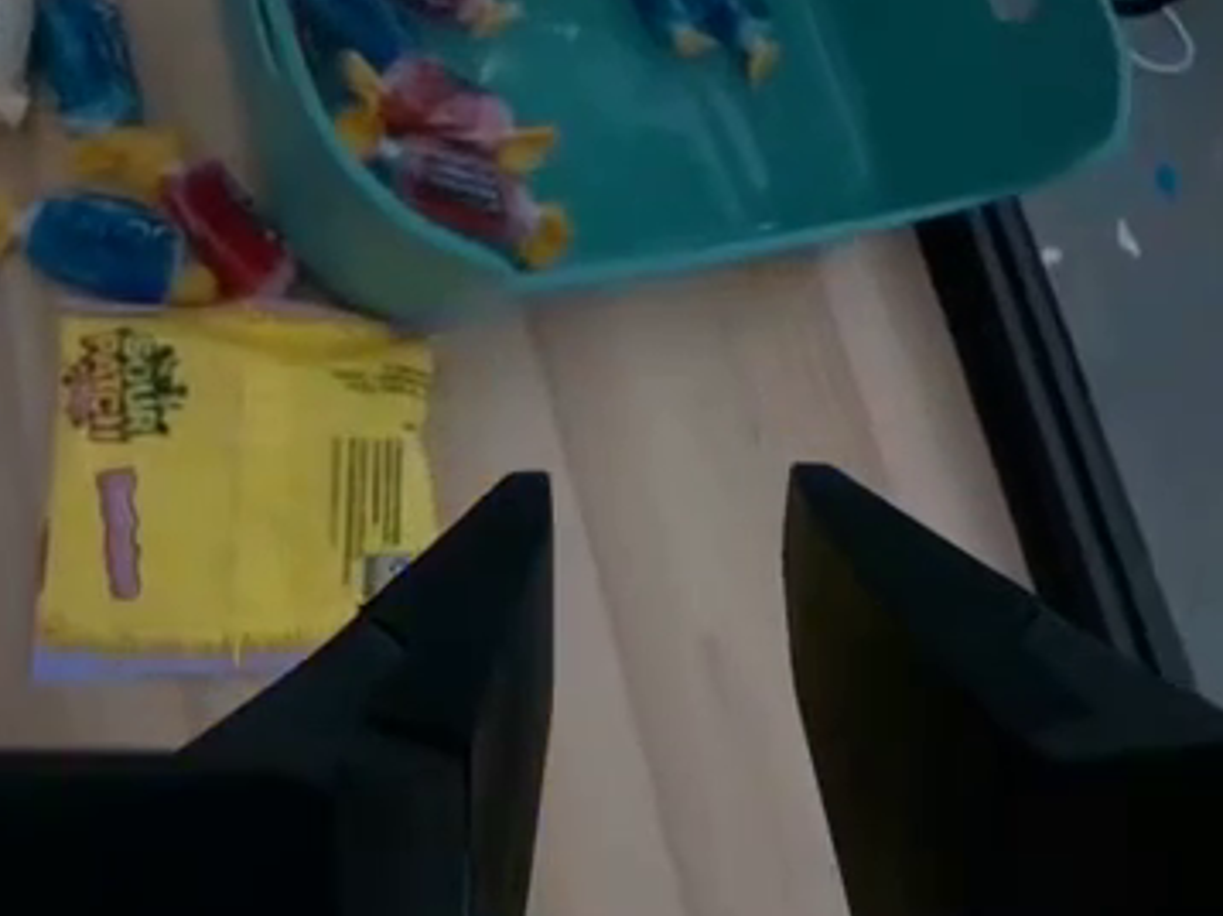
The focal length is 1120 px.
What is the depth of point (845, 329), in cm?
31.1
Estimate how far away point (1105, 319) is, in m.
1.572
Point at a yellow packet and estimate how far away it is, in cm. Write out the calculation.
Pixel: (237, 490)
Endpoints: (47, 494), (437, 482)
Apparent span = sqrt((437 - 47)^2 + (494 - 482)^2) = 390 px
True span ≈ 7.7 cm
Distance = focal length * true span / apparent span = 1120 * 7.7 / 390 = 22.1 cm
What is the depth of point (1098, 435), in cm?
31.2
